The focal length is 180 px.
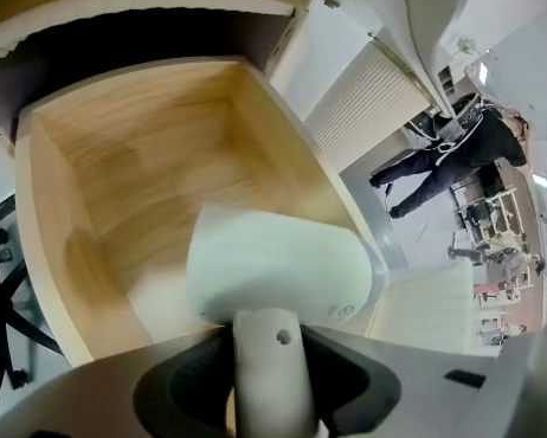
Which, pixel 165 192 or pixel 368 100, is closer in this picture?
pixel 165 192

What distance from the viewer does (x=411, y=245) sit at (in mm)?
1463

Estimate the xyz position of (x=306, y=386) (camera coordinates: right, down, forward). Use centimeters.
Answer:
(1.6, 7.3, 5.9)

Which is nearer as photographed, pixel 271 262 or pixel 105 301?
pixel 271 262

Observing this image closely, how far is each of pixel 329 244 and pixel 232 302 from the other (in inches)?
2.12

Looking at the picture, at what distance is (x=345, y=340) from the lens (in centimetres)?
6.7

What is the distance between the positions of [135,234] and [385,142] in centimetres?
165.0

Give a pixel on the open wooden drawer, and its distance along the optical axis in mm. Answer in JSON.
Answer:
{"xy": [118, 165], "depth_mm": 173}

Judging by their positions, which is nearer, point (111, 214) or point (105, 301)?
point (105, 301)

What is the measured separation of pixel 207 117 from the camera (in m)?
0.221

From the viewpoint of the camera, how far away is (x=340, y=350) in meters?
0.059

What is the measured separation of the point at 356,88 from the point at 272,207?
1.717 ft

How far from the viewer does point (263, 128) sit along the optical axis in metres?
0.196

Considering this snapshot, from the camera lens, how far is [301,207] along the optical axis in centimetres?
20.6

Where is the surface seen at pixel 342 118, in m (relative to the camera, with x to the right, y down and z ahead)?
(0.242, -0.351, 0.575)

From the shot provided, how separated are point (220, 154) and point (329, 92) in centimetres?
55.8

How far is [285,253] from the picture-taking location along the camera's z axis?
3.00 inches

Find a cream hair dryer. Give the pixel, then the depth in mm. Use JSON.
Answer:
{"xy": [280, 266], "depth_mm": 75}

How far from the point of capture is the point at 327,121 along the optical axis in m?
0.613
